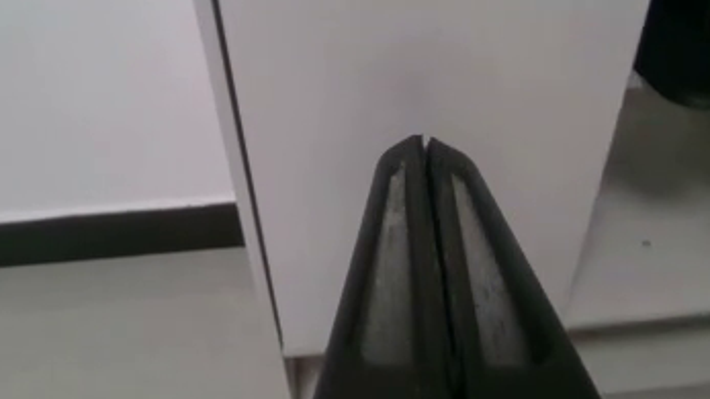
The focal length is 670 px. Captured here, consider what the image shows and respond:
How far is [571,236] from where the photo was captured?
18.83 inches

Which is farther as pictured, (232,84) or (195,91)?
(195,91)

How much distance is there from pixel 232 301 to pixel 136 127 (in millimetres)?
214

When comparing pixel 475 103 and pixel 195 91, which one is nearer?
pixel 475 103

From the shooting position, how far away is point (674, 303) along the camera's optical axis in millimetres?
570

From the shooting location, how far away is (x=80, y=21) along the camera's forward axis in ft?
2.025

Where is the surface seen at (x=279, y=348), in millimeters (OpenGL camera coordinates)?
(-58, -115, -522)

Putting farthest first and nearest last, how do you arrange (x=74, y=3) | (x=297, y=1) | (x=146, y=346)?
(x=146, y=346)
(x=74, y=3)
(x=297, y=1)

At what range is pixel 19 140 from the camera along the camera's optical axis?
69.7 centimetres

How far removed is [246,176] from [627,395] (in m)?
0.462

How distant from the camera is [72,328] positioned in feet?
2.425

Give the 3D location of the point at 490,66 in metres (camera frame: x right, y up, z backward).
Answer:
(0.075, 0.074, -0.375)

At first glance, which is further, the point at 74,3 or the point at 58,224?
the point at 58,224

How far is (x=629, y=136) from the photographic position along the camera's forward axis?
73.1cm

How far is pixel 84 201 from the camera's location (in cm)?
75.6

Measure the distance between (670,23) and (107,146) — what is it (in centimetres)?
54.4

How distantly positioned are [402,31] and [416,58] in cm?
1.9

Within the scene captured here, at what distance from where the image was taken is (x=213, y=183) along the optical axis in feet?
2.479

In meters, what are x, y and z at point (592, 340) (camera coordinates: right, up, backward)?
(0.237, -0.141, -0.672)

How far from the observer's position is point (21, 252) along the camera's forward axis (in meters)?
0.786

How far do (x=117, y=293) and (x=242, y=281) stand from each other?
14.1 cm

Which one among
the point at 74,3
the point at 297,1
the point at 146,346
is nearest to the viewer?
the point at 297,1

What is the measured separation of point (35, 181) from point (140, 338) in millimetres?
203
